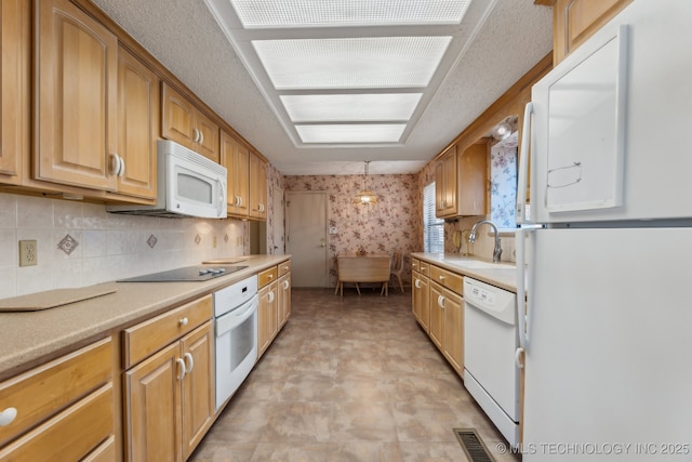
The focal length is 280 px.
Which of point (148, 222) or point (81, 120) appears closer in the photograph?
point (81, 120)

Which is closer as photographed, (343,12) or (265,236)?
(343,12)

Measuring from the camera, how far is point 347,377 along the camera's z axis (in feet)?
7.37

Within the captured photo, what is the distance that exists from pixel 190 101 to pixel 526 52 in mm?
2253

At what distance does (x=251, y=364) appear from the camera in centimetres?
219

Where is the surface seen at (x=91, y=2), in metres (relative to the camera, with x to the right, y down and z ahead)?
(-1.13, -1.01, 1.25)

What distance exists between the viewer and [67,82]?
3.67 feet

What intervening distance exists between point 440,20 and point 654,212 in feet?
4.39

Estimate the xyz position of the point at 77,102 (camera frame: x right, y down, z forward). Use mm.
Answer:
(-1102, -528, 1157)

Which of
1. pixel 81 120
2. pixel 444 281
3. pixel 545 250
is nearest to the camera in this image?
pixel 545 250

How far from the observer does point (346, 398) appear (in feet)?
6.42

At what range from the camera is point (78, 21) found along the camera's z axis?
3.85 feet

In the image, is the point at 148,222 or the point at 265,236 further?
the point at 265,236

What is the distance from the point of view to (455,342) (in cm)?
216

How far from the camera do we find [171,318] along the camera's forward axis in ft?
4.01

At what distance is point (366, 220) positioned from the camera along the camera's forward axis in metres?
5.95

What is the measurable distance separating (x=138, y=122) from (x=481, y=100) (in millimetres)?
2368

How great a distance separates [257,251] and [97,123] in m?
3.62

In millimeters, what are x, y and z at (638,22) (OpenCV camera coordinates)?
(708, -505, 683)

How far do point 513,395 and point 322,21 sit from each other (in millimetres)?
2152

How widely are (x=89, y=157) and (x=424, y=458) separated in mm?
2122

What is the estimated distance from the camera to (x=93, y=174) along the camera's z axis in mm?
1233

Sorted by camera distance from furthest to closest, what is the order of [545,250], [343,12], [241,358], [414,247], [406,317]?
[414,247] > [406,317] > [241,358] > [343,12] > [545,250]
